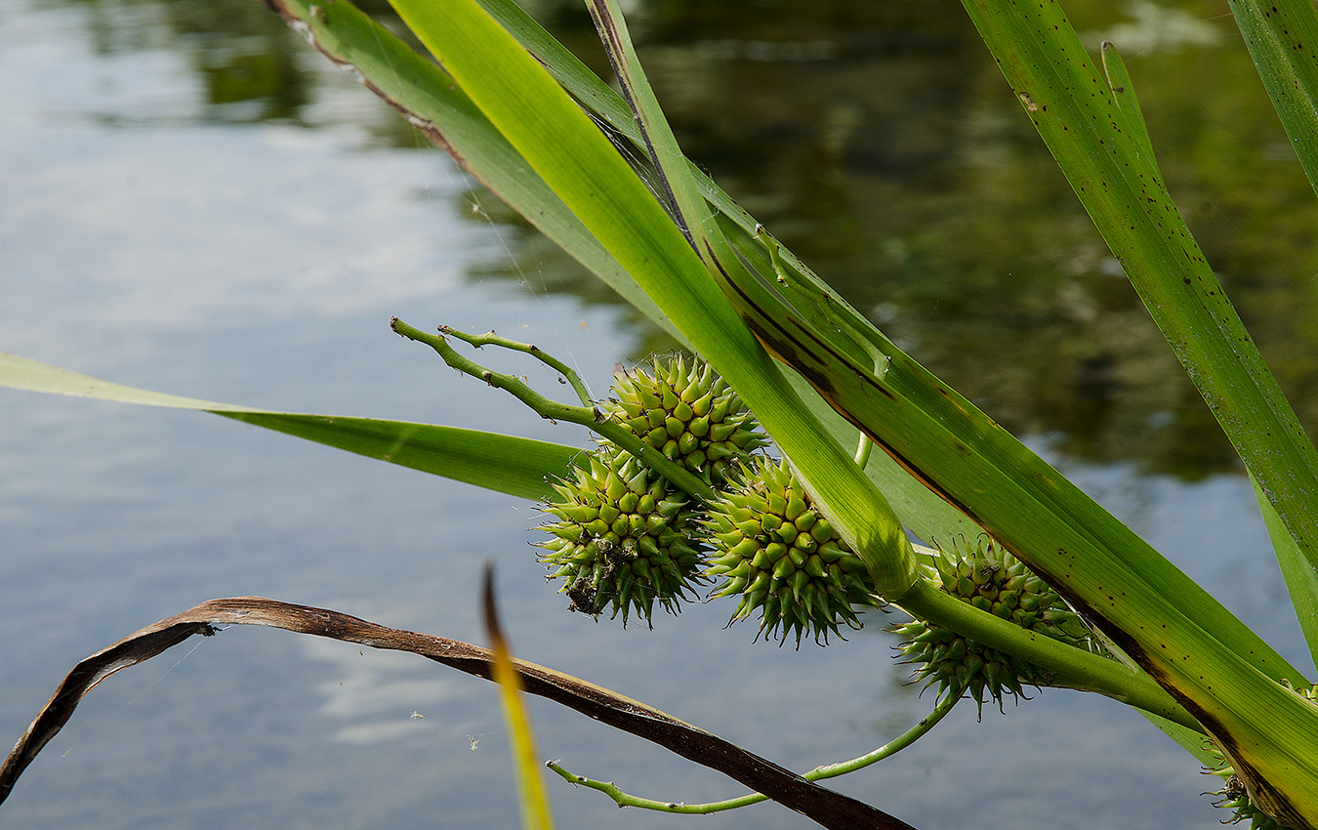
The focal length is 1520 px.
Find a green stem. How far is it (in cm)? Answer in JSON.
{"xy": [760, 796], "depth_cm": 18.5}
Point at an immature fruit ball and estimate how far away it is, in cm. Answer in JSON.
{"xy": [1001, 600], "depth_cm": 17.8}
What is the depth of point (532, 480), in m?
0.202
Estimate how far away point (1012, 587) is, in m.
0.179
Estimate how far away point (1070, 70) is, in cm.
16.6
